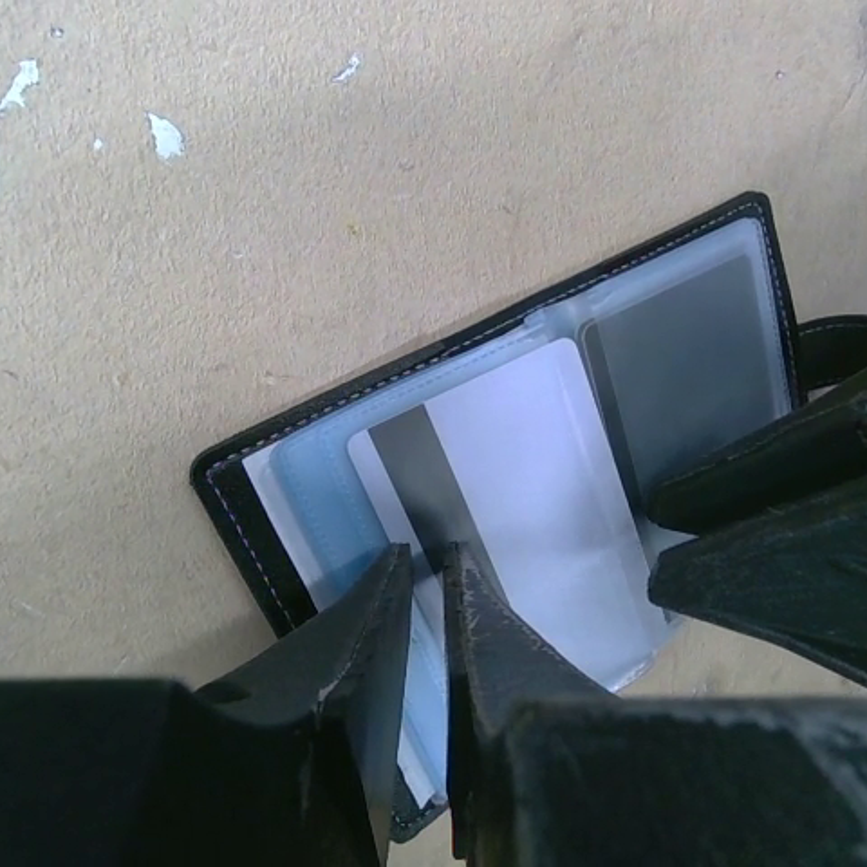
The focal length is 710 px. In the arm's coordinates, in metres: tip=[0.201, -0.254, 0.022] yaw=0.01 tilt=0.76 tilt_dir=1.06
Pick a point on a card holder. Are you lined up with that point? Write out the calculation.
Card holder: pixel (280, 477)
Going straight down, the gripper lands at: (419, 553)
Error right in the image ≈ -0.028 m
Error up in the image ≈ 0.018 m
Image right, in the arm's axes = (cos(yaw), sin(yaw)) = (cos(0.01), sin(0.01)) = (1.000, 0.010)
Image up, in the arm's axes = (-sin(yaw), cos(yaw)) = (-0.010, 1.000)
Move = error right × image right + error up × image up = -0.028 × (1.000, 0.010) + 0.018 × (-0.010, 1.000) = (-0.028, 0.018) m
Target = tip + move = (0.201, -0.254) + (-0.028, 0.018) = (0.173, -0.236) m
Length of the move = √((-0.028)² + 0.018²) = 0.033 m
Lined up (within 0.02 m)? 0.033 ≥ 0.02, so no
